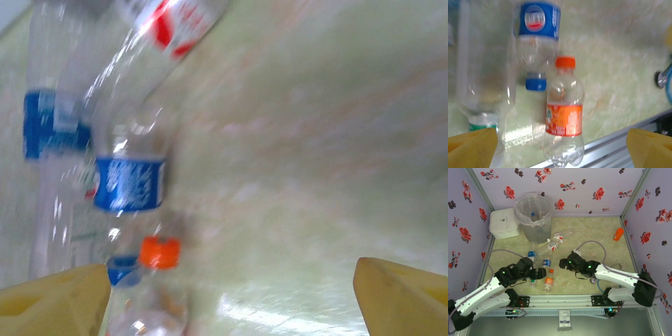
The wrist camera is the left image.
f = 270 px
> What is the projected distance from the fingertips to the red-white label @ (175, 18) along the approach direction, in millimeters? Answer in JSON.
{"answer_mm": 170}
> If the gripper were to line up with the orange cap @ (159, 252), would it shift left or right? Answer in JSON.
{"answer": "left"}
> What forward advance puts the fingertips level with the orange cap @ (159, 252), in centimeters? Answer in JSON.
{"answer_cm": 8.7}
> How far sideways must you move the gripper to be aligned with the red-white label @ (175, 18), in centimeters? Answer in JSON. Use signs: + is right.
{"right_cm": -4.1}
